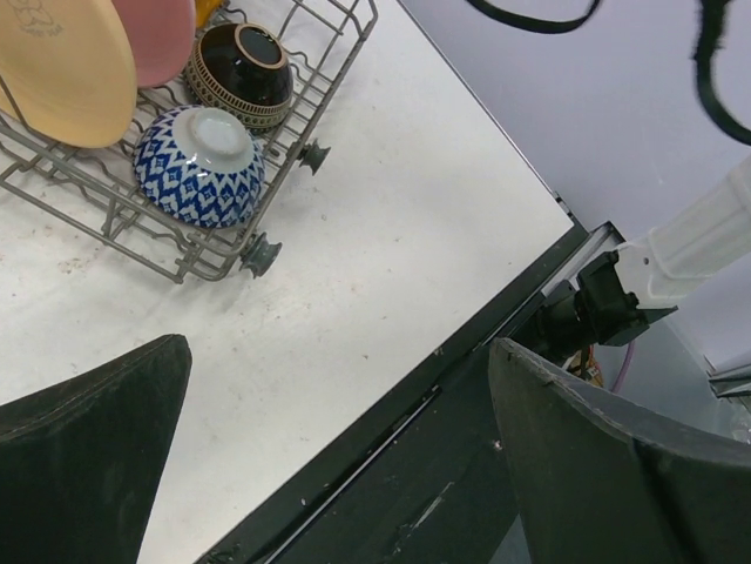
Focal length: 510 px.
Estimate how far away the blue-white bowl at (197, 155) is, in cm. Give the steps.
Actual size ≈ 10.3 cm
Opposite edges: (139, 143), (260, 186)
Size in the image = √((260 - 139)² + (186 - 143)²) = 128 px
Distance from the camera = focal length · actual size / size in the image = 510 · 10.3 / 128 = 41.0 cm
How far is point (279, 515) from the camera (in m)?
0.375
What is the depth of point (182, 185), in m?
0.407
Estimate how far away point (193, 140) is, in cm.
40.5
